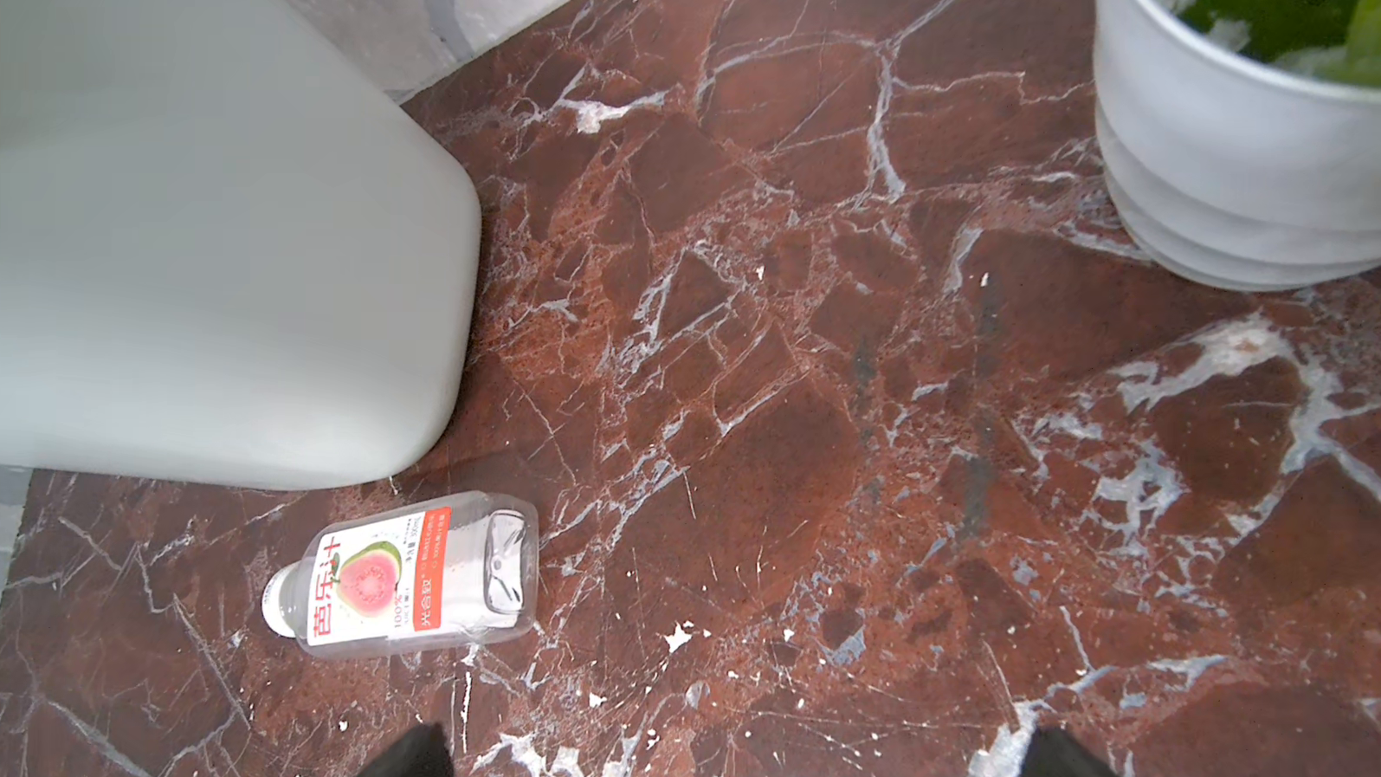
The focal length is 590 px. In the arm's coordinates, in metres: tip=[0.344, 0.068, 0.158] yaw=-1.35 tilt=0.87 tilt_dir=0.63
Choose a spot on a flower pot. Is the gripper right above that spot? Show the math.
Flower pot: pixel (1260, 186)
Going straight down, the gripper lands at: (886, 674)
Error right in the picture ≈ 0.112 m
Error up in the picture ≈ 0.110 m
Picture right, in the arm's axes = (cos(yaw), sin(yaw)) = (cos(-1.35), sin(-1.35)) = (0.219, -0.976)
Picture up, in the arm's axes = (-sin(yaw), cos(yaw)) = (0.976, 0.219)
Move = error right · picture right + error up · picture up = 0.112 · (0.219, -0.976) + 0.110 · (0.976, 0.219) = (0.132, -0.085) m
Target = tip + move = (0.344, 0.068) + (0.132, -0.085) = (0.476, -0.017) m
Distance to move = √(0.132² + (-0.085)²) = 0.157 m
Lined up (within 0.02 m)? 0.157 ≥ 0.02, so no
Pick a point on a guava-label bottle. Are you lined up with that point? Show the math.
Guava-label bottle: pixel (422, 576)
Going straight down, the gripper lands at: (886, 674)
Error right in the picture ≈ -0.195 m
Error up in the picture ≈ 0.038 m
Picture right, in the arm's axes = (cos(yaw), sin(yaw)) = (cos(-1.35), sin(-1.35)) = (0.219, -0.976)
Picture up, in the arm's axes = (-sin(yaw), cos(yaw)) = (0.976, 0.219)
Move = error right · picture right + error up · picture up = -0.195 · (0.219, -0.976) + 0.038 · (0.976, 0.219) = (-0.006, 0.199) m
Target = tip + move = (0.344, 0.068) + (-0.006, 0.199) = (0.338, 0.267) m
Distance to move = √((-0.006)² + 0.199²) = 0.199 m
Lined up (within 0.02 m)? 0.199 ≥ 0.02, so no
